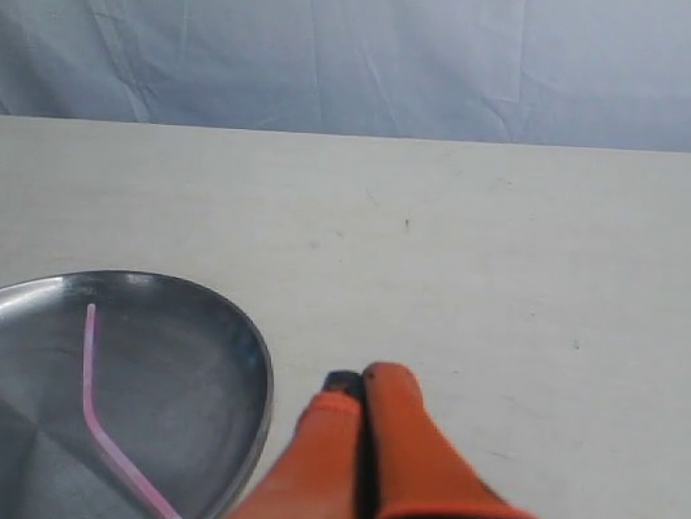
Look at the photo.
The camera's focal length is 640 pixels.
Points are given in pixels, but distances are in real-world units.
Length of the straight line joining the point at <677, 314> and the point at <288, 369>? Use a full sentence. The 3D distance between the point at <677, 314> and the point at <288, 369> comes to 26.8 centimetres.
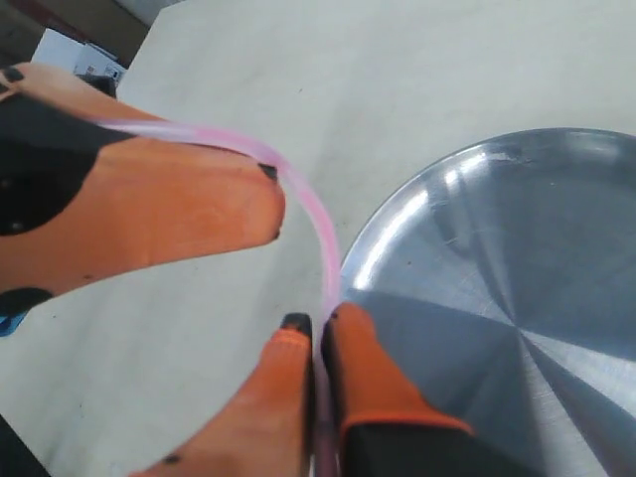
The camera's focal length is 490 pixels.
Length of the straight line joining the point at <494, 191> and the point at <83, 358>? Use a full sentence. The 3D distance between the point at <494, 191> and the point at <83, 358> comes to 52.4 centimetres.
